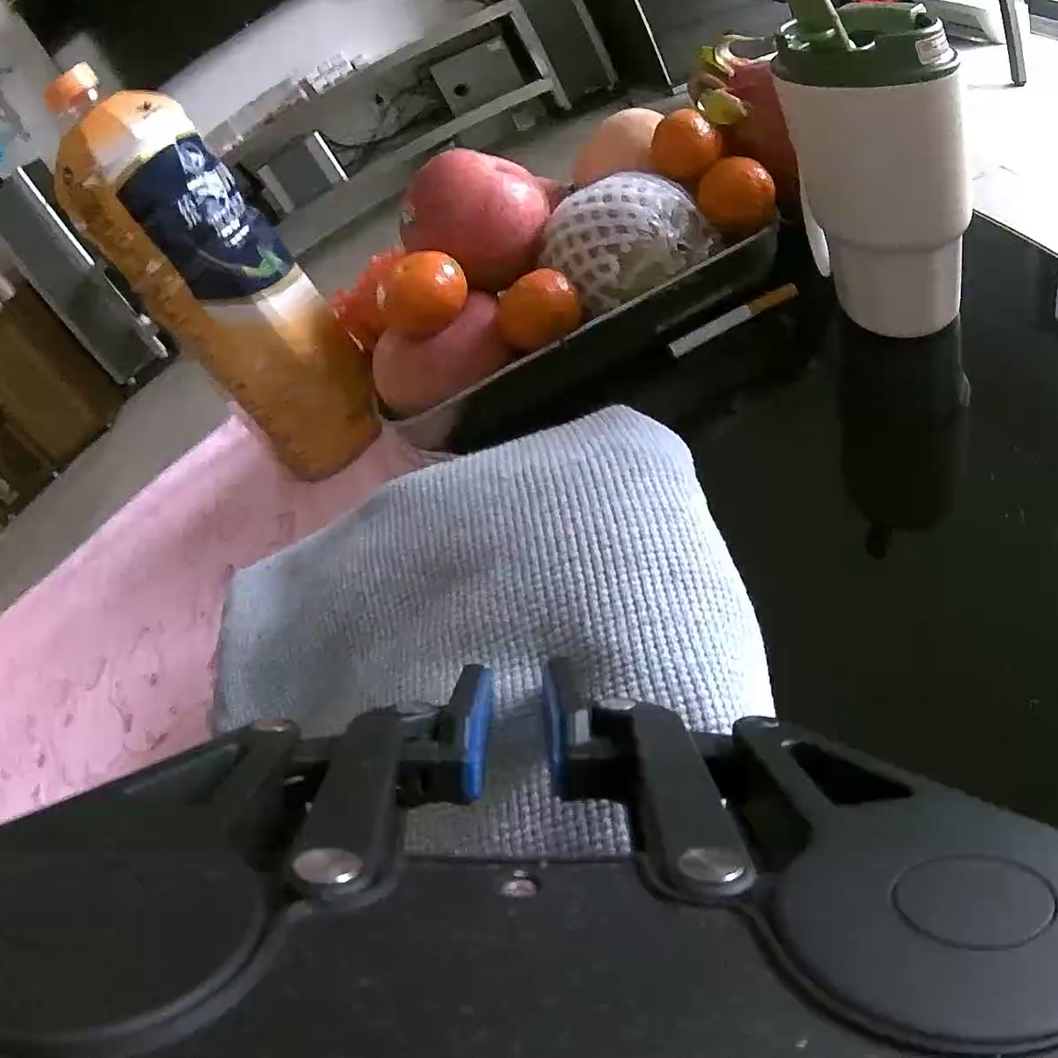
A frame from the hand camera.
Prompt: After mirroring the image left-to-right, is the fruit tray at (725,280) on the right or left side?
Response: Left.

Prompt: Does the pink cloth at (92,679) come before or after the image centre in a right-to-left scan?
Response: After.

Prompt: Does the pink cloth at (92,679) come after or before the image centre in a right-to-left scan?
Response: After.

